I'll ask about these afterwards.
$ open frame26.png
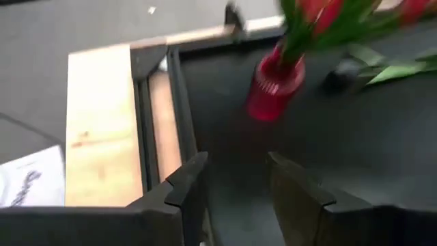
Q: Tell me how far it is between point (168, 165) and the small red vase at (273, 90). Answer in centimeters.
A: 17.6 cm.
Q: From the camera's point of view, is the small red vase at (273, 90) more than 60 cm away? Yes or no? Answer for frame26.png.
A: No.
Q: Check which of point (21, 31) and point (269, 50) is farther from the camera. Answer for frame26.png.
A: Point (21, 31).
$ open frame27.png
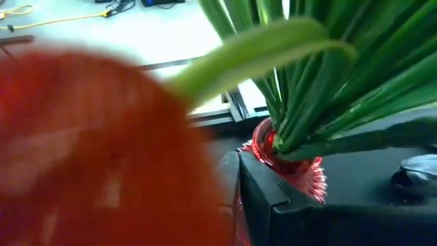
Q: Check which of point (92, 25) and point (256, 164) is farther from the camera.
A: Point (92, 25).
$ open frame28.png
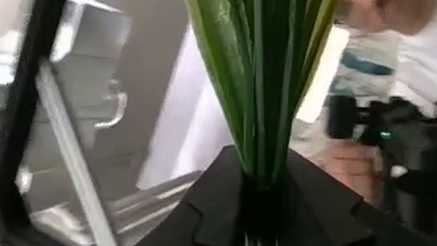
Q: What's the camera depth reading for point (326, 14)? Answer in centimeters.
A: 8.9 cm.
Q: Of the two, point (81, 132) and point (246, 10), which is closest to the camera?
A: Point (246, 10).
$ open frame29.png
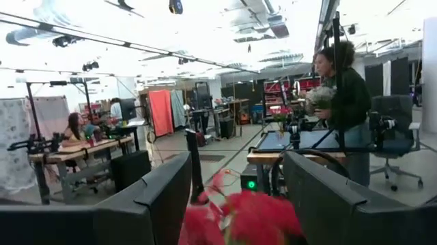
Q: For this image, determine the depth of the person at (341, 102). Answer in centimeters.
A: 188.5 cm.
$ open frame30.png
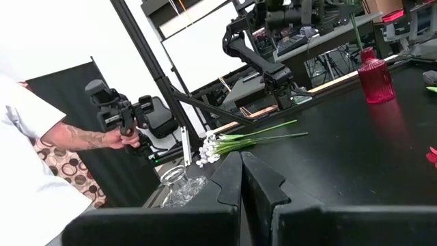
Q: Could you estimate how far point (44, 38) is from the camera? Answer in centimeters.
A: 230.4 cm.
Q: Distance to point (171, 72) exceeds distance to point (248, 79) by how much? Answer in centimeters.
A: 203.1 cm.
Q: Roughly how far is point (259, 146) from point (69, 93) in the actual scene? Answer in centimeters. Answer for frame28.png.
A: 53.9 cm.
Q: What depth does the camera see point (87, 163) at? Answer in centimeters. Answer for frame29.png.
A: 338.6 cm.
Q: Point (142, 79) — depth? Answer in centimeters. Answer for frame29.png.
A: 616.2 cm.
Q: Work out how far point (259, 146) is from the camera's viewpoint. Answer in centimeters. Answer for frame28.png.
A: 9.2 cm.
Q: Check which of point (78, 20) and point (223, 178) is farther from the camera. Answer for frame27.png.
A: Point (78, 20).
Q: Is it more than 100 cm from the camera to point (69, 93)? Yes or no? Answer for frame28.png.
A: No.
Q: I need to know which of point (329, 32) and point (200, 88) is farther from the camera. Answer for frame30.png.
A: Point (200, 88).
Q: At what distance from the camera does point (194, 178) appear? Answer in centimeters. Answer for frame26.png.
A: 7.5 cm.
